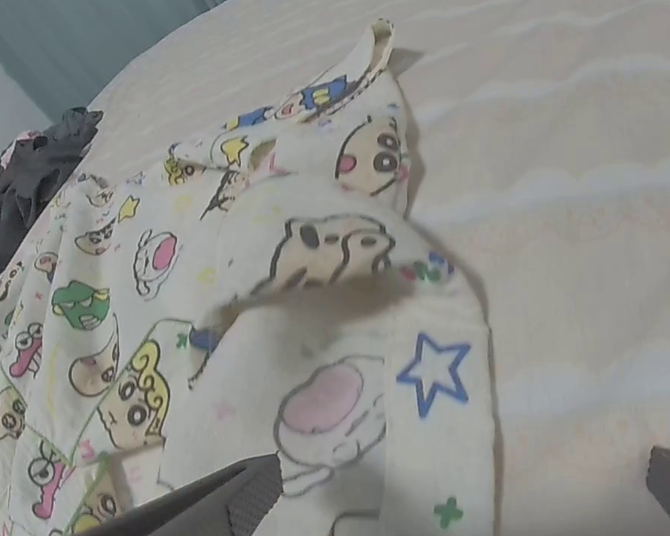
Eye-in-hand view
What distance separates the spot at (629, 290) from the camera?
a: 88 millimetres
b: 50 millimetres
c: 28 millimetres
Answer: a
does the camera sit more than 40 millimetres from the spot at (243, 497)
a: Yes
b: No
Answer: a
Quick one: how much further out is the spot at (162, 211) than the spot at (135, 443)?
a: 256 millimetres
b: 119 millimetres
c: 26 millimetres
d: 56 millimetres
Answer: b
From where this photo was taken, how far away is the spot at (425, 288)?
a: 186 millimetres
b: 122 millimetres
c: 437 millimetres
d: 285 millimetres
Answer: b
What's the depth of the spot at (449, 348) in this frame?
a: 63 millimetres
b: 111 millimetres
c: 36 millimetres
Answer: b
Tell me the distance from the viewpoint to the spot at (649, 24).
a: 153 millimetres
b: 297 millimetres
Answer: a
How far is the spot at (649, 24) located from the spot at (162, 211)?
a: 335 millimetres
b: 605 millimetres
Answer: a
